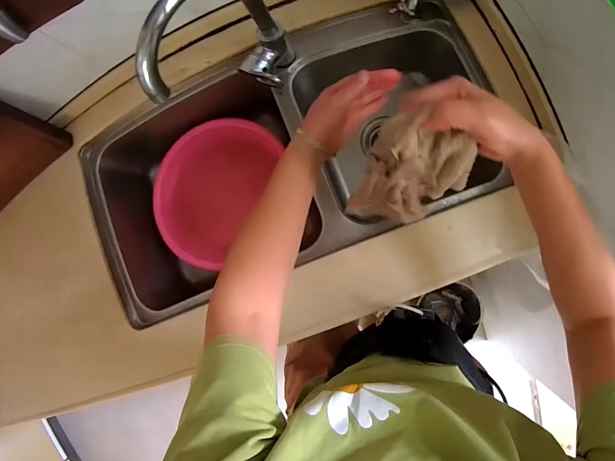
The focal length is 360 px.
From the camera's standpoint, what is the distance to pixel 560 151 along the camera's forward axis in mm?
400

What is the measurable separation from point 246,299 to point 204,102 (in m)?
0.593

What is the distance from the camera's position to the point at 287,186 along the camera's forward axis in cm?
36.8

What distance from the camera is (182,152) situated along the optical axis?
0.670 m

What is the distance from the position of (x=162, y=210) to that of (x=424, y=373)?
57.3 centimetres

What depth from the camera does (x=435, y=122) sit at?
242 mm

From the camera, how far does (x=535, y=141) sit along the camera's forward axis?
236mm

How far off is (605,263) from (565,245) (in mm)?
42

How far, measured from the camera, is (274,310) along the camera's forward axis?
33.9 cm

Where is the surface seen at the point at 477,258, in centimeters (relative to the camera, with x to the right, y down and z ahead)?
(25.0, 3.6, 48.4)

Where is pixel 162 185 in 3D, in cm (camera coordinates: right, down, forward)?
(-29.4, -9.7, 68.2)

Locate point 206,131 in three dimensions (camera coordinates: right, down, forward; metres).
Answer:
(-0.198, -0.197, 0.663)

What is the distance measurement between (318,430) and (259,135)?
541 millimetres

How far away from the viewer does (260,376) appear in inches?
9.76

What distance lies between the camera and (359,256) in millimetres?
500

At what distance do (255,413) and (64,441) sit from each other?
6.727 feet

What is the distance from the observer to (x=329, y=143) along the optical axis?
395 millimetres

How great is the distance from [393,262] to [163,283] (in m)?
0.451
